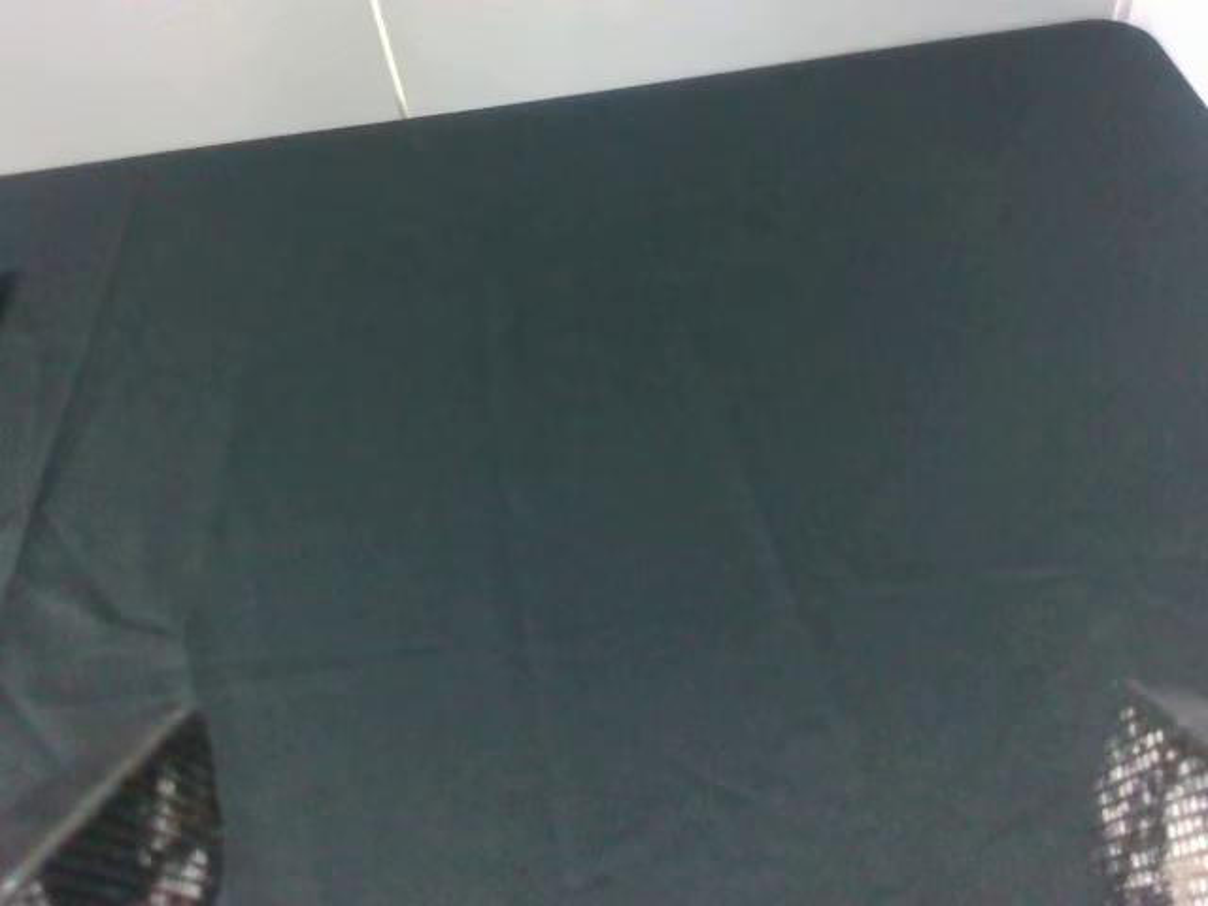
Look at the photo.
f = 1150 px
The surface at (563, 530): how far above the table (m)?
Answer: Approx. 0.000 meters.
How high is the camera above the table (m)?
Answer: Approx. 0.361 meters.
